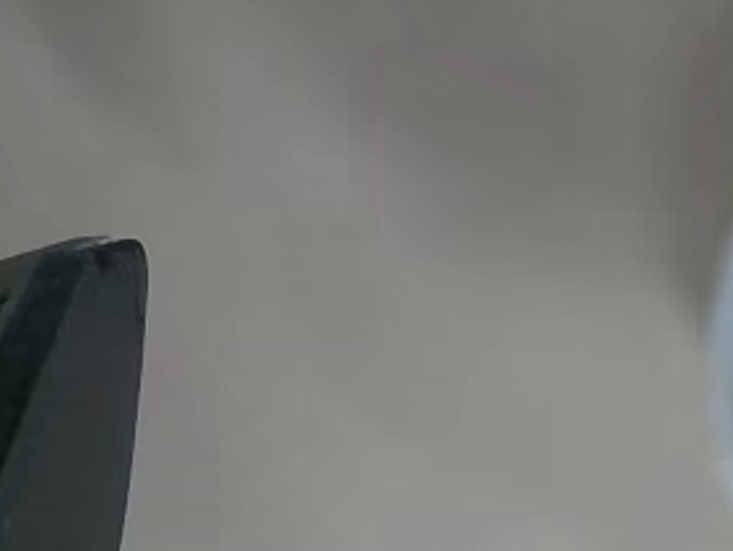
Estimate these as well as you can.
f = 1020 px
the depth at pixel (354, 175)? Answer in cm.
12.1
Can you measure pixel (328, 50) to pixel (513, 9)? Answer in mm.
22
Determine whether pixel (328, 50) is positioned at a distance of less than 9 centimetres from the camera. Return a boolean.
False
